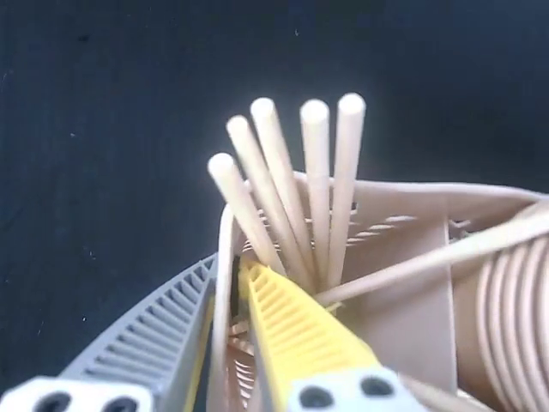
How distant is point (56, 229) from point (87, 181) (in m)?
0.037

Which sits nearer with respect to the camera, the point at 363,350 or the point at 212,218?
the point at 363,350

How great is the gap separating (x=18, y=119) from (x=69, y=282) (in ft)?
0.391

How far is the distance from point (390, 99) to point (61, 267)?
0.255m

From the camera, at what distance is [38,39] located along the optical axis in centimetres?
28.2

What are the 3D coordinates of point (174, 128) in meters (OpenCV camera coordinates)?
(-0.064, -0.051, 0.275)

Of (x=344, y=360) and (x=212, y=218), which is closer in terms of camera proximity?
(x=344, y=360)

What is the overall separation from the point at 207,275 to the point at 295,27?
0.237 meters

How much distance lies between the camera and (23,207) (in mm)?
261

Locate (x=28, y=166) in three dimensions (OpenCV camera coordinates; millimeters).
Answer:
(-160, -24, 266)

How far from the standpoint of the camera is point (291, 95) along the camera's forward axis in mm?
282

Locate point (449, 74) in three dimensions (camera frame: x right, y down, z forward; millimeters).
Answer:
(137, -94, 291)

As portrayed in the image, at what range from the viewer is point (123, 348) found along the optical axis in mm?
83

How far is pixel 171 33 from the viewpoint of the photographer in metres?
0.287

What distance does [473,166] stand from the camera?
280 mm

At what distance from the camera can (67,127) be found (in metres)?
0.272

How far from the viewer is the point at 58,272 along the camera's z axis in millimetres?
254

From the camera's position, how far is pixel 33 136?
0.270m

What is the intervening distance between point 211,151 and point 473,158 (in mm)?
188

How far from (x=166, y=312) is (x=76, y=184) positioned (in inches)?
7.98

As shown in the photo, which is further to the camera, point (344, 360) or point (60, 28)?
point (60, 28)
